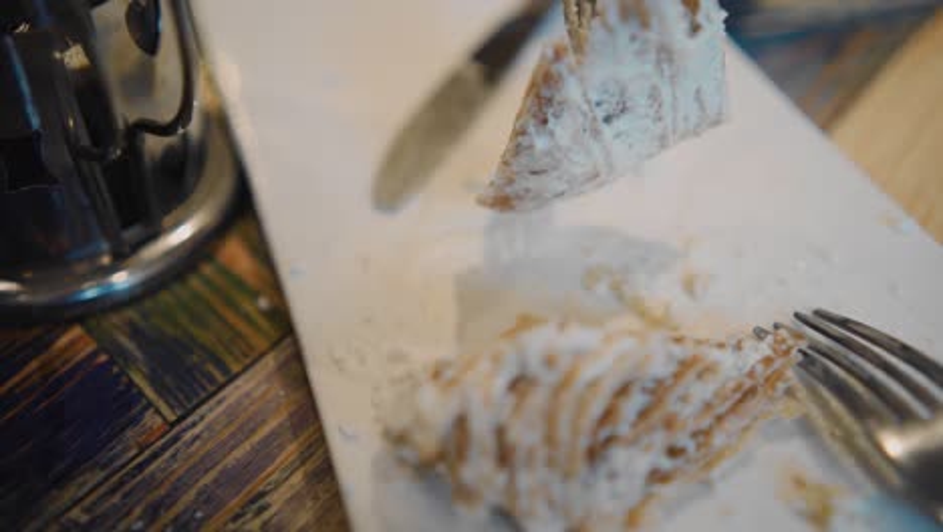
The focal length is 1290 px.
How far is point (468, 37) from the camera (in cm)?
47.4
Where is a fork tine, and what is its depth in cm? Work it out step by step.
Pixel: (867, 381)
Endpoints: (811, 341), (917, 418)
Span in pixels = sqrt((917 - 811)^2 + (418 - 341)^2) = 131 px
Real span: about 3.8 cm
Depth = focal length * real span / span in pixels = 1290 * 3.8 / 131 = 37.4 cm
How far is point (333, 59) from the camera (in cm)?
46.1
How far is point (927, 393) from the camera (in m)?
0.37
